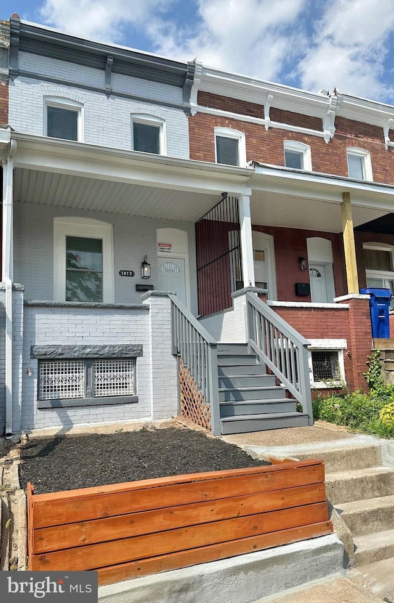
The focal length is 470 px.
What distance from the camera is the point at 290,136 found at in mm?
12359

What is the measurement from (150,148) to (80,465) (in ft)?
26.9

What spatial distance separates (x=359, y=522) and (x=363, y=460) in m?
1.06

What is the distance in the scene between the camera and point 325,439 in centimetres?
572

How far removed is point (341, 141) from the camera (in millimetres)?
12992

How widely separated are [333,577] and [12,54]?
1059 cm

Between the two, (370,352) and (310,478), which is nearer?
(310,478)

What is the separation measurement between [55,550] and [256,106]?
1160cm

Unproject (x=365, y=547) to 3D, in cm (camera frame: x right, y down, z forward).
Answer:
(141, 205, 392)

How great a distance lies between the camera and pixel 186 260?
35.9 feet

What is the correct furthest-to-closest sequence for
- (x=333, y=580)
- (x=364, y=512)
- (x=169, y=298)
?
(x=169, y=298), (x=364, y=512), (x=333, y=580)

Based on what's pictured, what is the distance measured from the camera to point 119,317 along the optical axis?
765 centimetres

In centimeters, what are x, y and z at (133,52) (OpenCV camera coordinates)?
(-144, -563, 1062)

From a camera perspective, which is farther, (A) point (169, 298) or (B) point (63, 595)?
(A) point (169, 298)

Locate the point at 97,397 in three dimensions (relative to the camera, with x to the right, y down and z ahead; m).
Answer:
(-1.53, 1.48, 7.23)

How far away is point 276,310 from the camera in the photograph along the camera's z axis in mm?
8977

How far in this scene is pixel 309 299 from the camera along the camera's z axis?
12.2 meters

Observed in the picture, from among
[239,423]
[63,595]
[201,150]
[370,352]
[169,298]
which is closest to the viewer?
[63,595]

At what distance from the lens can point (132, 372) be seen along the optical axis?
761 cm

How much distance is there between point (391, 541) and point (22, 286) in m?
5.58

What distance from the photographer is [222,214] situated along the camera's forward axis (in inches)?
419

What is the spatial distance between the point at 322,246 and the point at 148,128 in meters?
5.50

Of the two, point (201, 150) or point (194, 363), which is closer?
point (194, 363)
